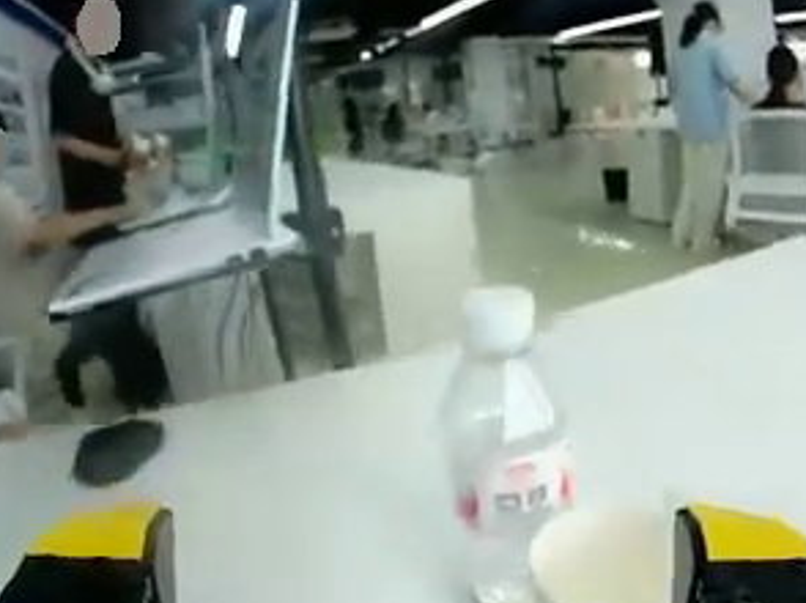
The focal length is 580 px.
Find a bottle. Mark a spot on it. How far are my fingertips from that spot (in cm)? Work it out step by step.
Where the fingertips would meet: pixel (461, 489), depth ~ 12.8 cm
Bottle: pixel (503, 428), depth ~ 23.8 cm
Ahead = object depth - fingertip depth = 23.8 - 12.8 = 11.0 cm
Right of the fingertips ~ 2.7 cm
Down from the fingertips ~ 2.0 cm
Distance = sqrt(ahead**2 + right**2 + down**2) = sqrt(11.0**2 + 2.7**2 + 2.0**2) = 11.5 cm
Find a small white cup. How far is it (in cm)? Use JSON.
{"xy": [601, 560], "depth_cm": 20.9}
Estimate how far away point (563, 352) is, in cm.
58.4
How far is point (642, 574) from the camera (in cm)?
19.4
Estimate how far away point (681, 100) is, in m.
3.191
